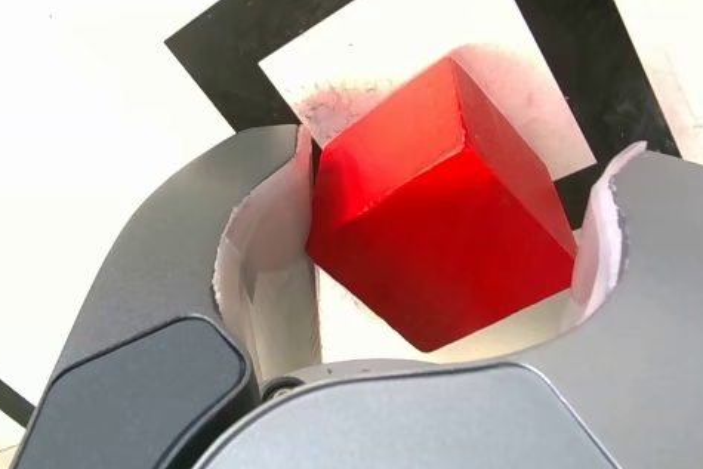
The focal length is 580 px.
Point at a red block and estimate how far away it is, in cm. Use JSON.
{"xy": [438, 221], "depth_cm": 10.9}
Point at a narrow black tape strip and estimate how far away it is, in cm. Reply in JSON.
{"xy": [15, 406], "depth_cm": 26.1}
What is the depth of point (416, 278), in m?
0.117
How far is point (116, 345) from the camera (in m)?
0.072
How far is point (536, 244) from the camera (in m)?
0.110
